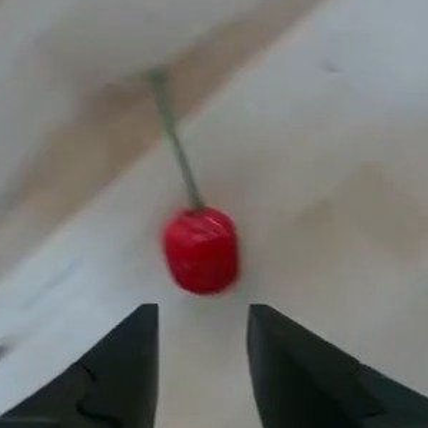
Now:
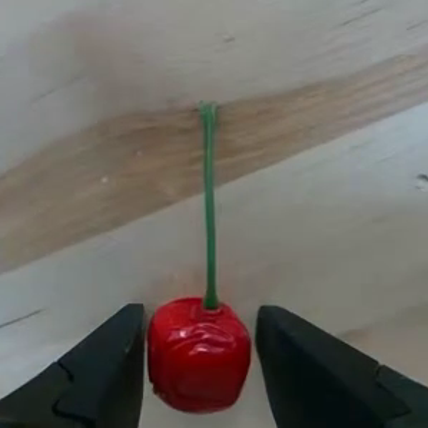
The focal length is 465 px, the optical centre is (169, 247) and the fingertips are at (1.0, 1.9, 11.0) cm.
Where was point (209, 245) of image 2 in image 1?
[185, 168]
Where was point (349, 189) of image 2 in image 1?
[277, 93]
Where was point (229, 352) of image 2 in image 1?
[220, 236]
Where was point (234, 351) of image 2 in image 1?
[223, 234]
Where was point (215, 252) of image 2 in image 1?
[191, 173]
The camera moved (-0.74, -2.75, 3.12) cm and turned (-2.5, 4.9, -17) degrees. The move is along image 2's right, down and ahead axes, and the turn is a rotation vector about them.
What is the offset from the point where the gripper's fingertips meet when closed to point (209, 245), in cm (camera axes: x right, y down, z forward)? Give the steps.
Match in image 1: (185, 168)
Lens distortion: small
Without the rotation = (185, 168) rotated by (2.5, -4.9, 17) degrees = (171, 150)
Parallax in y = 150 - 245 = -95 px
Pixels from centre = 150 - 247 = -97 px
Depth = (focal length * move down - pixels from centre * move ahead) / parallax = (465 * (-2.75) - (-97) * 3.12) / (-95) = (-1278.75 - (-302.64)) / (-95) = -976.11 / (-95) = 10.3 cm
Right of the camera = (x - centre x) * depth / focal length = (209 - 169) * 10.3 / 465 = 0.9 cm
Down from the camera = (y - centre y) * depth / focal length = (245 - 247) * 10.3 / 465 = 0.0 cm
Offset = (right, down, depth) - fingertips = (0.9, 0.0, 10.3) - (1.0, 1.9, 11.0) = (-0.1, -1.9, -0.7) cm
Between the fingers? no
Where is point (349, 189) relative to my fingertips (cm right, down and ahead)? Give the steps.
Match in image 1: (277, 93)
Lens distortion: small
Without the rotation = (277, 93) rotated by (2.5, -4.9, 17) degrees = (280, 106)
Parallax in y = 106 - 189 = -83 px
Pixels from centre = 106 - 247 = -141 px
Depth = (focal length * move down - pixels from centre * move ahead) / parallax = (465 * (-2.75) - (-141) * 3.12) / (-83) = (-1278.75 - (-439.92)) / (-83) = -838.83 / (-83) = 10.1 cm
Right of the camera = (x - centre x) * depth / focal length = (349 - 169) * 10.1 / 465 = 3.9 cm
Down from the camera = (y - centre y) * depth / focal length = (189 - 247) * 10.1 / 465 = -1.3 cm
Offset = (right, down, depth) - fingertips = (3.9, -1.3, 10.1) - (1.0, 1.9, 11.0) = (2.9, -3.2, -0.9) cm
Between the fingers? no
